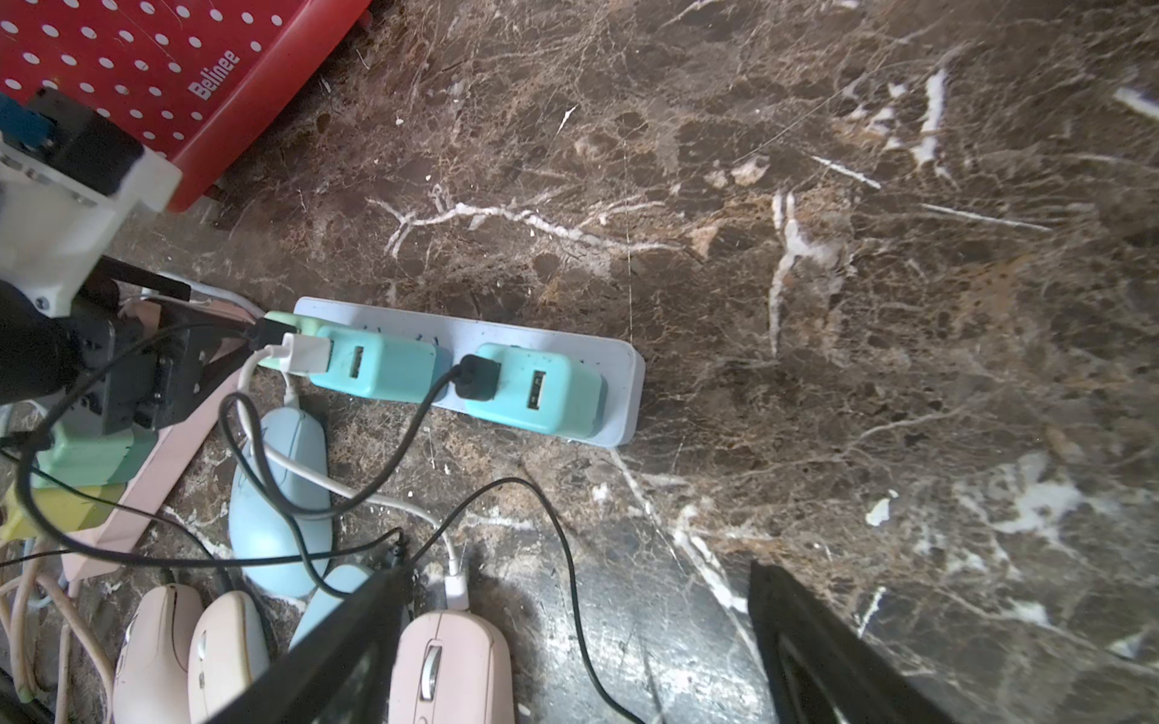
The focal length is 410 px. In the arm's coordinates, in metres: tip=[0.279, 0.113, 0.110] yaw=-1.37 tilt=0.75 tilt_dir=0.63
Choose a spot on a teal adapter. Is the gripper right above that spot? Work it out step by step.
Teal adapter: at (377, 368)
Spot straight below the gripper: (658, 521)
Gap right in the image ≈ -0.099 m
Gap up in the image ≈ 0.060 m
Image right, in the arm's axes = (cos(yaw), sin(yaw)) = (cos(-1.37), sin(-1.37)) = (0.199, -0.980)
Image up, in the arm's axes = (-sin(yaw), cos(yaw)) = (0.980, 0.199)
Move = gap right × image right + gap up × image up = -0.099 × (0.199, -0.980) + 0.060 × (0.980, 0.199) = (0.039, 0.109) m
Goal = tip + move = (0.279, 0.113) + (0.039, 0.109) = (0.318, 0.222) m
Length of the move = √(0.039² + 0.109²) = 0.116 m
Lined up (within 0.02 m)? 0.116 ≥ 0.02, so no
